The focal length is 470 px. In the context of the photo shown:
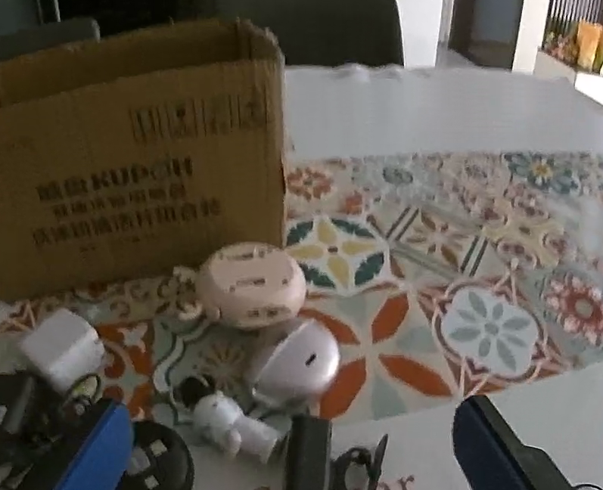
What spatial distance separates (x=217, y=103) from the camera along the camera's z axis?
267mm

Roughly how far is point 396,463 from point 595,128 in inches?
24.52

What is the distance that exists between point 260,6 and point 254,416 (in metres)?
0.79

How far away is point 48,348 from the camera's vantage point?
9.78 inches

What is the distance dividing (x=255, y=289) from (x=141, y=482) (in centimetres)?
13.3

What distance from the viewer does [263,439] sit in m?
0.22

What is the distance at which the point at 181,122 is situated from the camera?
0.27 m

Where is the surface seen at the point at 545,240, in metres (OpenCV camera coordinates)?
(0.221, -0.007, 0.383)

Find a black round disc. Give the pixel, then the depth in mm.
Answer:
[148,471], 197 mm

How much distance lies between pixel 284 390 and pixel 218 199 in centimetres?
13.6

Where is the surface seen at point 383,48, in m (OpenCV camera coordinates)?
(0.162, -0.385, 0.848)

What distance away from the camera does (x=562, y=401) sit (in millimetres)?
256

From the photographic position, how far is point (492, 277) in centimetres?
34.4

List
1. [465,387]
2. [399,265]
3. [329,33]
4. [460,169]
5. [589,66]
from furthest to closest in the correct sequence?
[589,66] → [329,33] → [460,169] → [399,265] → [465,387]

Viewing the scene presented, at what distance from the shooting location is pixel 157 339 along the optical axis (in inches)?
11.57

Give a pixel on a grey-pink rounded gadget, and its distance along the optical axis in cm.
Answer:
(296, 356), 25.1 cm

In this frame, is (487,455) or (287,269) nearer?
(487,455)

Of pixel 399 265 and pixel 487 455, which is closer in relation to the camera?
pixel 487 455

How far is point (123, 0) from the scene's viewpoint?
2.78 metres
